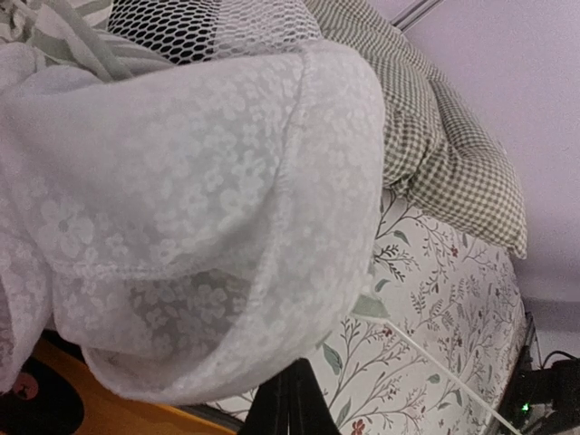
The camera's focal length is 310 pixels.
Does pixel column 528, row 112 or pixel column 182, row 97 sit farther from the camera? pixel column 528, row 112
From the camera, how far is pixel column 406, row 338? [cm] 25.2 cm
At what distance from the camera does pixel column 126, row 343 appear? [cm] 7.2 cm
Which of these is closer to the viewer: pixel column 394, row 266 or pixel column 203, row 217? pixel column 203, row 217
